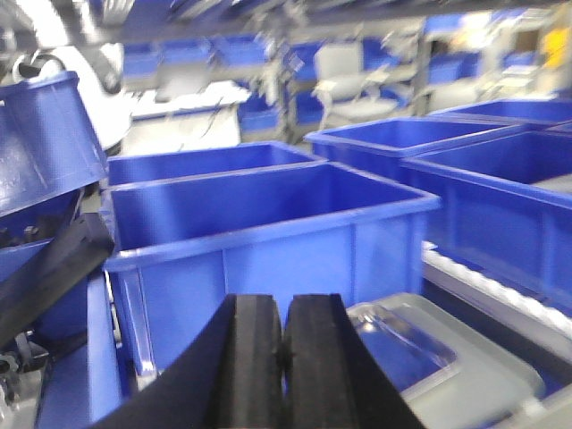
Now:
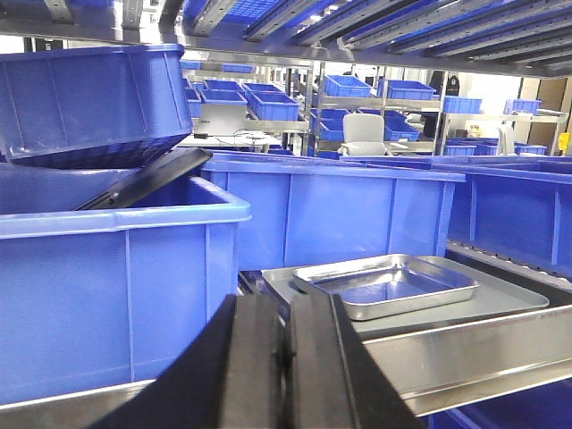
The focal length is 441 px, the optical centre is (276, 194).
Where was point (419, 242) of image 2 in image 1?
[390, 281]
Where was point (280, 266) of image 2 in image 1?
hidden
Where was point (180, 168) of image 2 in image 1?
[72, 275]
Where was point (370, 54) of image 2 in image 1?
[324, 15]
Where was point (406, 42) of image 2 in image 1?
[363, 0]
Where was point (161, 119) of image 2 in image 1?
[63, 169]
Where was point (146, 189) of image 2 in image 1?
[31, 314]
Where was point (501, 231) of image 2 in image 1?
[486, 244]
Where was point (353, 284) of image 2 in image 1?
hidden
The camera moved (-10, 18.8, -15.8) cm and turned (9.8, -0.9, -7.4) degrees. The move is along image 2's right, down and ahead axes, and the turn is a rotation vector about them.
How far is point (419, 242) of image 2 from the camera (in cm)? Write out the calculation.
In image 1: (390, 281)
Lens distortion: small
With the camera's turn undone = (390, 281) rotated by (-9.8, 0.9, 7.4) degrees = (386, 379)
Parallax in y = 379 - 242 = 137 px
Pixels from centre = 379 - 194 = 185 px
Depth = (focal length * move down - pixels from centre * move ahead) / parallax = (441 * 18.8 - 185 * (-15.8)) / 137 = (8290.8 - (-2923)) / 137 = 11213.8 / 137 = 81.9 cm
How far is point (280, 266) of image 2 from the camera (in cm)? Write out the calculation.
In image 1: hidden, so can't triangulate
Depth by eye: about 73.9 cm
